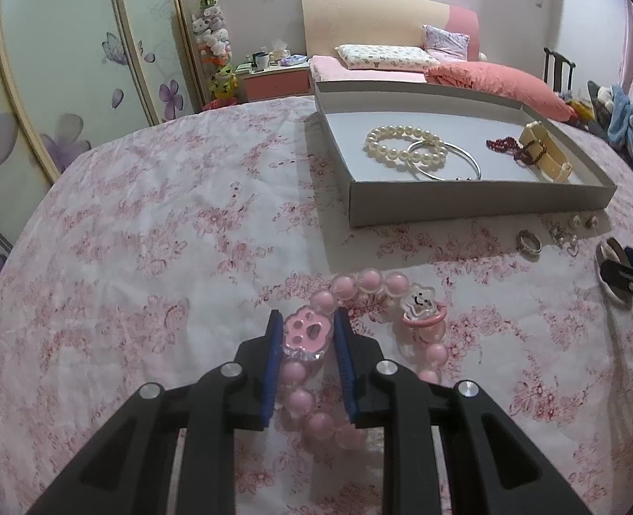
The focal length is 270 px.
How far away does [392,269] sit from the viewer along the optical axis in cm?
14.8

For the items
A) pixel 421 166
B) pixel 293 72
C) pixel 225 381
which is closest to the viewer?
pixel 225 381

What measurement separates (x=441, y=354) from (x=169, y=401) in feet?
0.362

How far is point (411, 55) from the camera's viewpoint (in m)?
1.368

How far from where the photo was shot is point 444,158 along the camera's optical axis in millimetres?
207

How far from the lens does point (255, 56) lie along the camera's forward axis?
1.513 meters

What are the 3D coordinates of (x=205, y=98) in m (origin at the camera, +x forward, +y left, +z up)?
(1.713, 0.855, 1.232)

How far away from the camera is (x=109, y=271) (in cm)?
15.6

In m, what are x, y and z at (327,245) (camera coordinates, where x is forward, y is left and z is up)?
(0.161, -0.006, 0.007)

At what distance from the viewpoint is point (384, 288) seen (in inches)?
5.27

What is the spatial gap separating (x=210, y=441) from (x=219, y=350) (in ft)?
0.251

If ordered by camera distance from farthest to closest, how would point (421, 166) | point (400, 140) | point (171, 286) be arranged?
point (400, 140) > point (421, 166) > point (171, 286)

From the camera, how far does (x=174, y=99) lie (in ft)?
4.422

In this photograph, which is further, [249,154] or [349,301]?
[249,154]

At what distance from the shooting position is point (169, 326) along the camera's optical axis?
0.429ft

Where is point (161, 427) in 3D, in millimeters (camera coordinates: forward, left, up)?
(54, 42, -47)

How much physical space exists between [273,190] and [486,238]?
0.513ft

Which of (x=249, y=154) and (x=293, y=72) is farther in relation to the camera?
(x=293, y=72)

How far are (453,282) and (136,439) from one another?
0.157m

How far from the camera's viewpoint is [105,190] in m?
0.226

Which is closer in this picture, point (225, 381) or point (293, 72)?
point (225, 381)

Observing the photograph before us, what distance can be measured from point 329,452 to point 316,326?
5.9 centimetres

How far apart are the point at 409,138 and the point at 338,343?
0.218m
